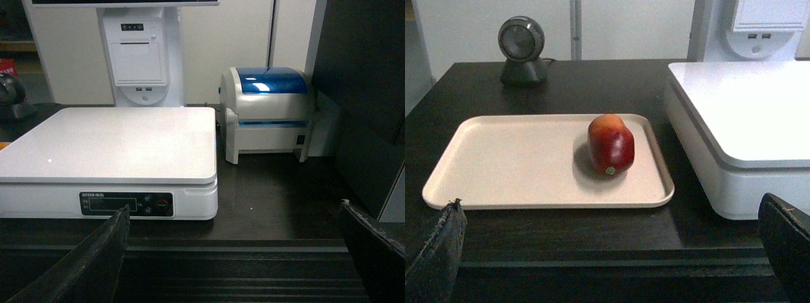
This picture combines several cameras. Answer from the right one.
Quick sanity check: is the mango at <612, 144> closer than 18 cm to the end effector tips? (Y/N) -> N
